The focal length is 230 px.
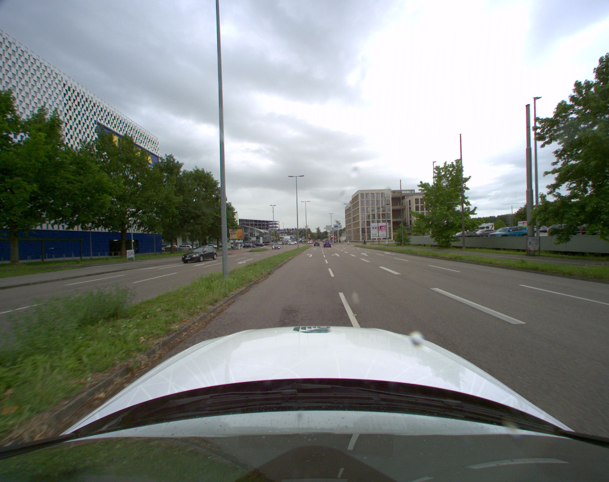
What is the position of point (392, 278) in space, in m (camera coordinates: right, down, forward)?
(3.28, 1.51, 8.92)

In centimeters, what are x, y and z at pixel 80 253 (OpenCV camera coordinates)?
(-3748, 223, 3736)

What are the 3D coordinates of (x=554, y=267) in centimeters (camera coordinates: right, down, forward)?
(1012, 113, 938)

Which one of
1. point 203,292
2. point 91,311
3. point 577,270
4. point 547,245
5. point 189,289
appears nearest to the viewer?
point 91,311

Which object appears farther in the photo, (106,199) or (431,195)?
(431,195)

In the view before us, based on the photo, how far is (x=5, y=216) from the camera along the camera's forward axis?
17.9 meters

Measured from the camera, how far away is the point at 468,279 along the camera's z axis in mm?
8385

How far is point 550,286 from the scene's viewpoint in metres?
7.05

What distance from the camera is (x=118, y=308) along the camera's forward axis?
4.18 meters

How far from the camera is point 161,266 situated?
19790 millimetres

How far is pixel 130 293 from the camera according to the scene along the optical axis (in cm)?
453

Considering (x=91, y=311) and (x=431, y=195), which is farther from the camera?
(x=431, y=195)

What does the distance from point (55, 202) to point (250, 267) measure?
2099 centimetres

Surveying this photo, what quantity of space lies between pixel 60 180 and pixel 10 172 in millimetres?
3513

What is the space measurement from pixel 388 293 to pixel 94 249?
52016mm

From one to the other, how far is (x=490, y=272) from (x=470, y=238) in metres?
24.1

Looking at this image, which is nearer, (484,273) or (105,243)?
(484,273)

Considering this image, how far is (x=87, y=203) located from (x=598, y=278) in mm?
33062

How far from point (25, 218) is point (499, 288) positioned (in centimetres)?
3268

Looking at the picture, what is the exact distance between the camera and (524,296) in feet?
19.4

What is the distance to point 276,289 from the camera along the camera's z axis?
288 inches

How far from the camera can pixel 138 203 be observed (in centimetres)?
2877

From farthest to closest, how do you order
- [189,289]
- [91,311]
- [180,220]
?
1. [180,220]
2. [189,289]
3. [91,311]
